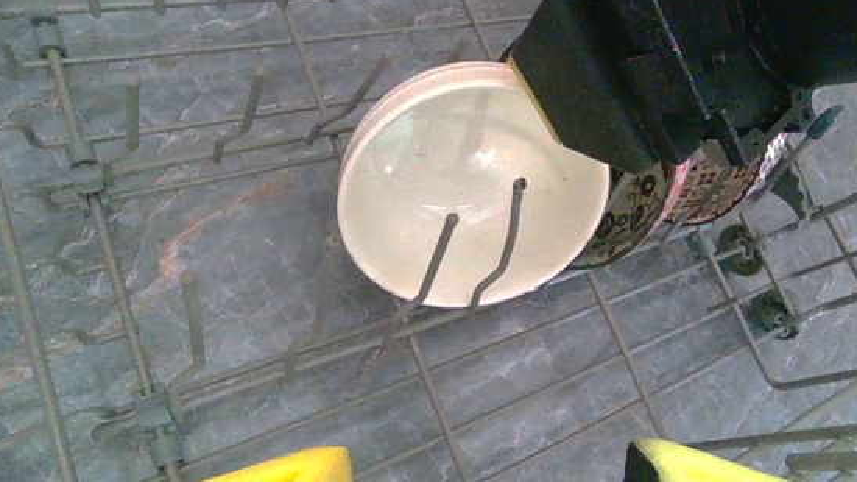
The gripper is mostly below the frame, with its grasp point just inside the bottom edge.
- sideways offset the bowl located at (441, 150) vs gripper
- 19mm to the left.
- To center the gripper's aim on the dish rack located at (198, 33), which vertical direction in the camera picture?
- Up.
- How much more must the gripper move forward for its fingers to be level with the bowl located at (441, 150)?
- Approximately 171mm.
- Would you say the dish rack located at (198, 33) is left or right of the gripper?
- Left.
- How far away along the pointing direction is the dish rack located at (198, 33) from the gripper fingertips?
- Approximately 282mm.
